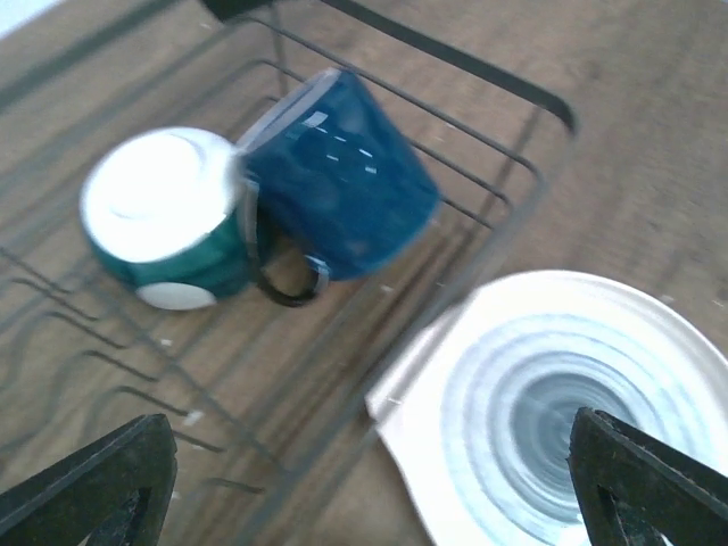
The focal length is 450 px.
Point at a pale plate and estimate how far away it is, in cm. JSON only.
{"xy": [542, 344], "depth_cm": 26.4}
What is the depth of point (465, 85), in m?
0.38
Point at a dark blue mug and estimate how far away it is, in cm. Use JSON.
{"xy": [327, 165], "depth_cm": 21.0}
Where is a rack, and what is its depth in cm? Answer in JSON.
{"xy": [258, 383], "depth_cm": 27.0}
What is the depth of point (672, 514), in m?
0.06
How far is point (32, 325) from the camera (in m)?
0.29
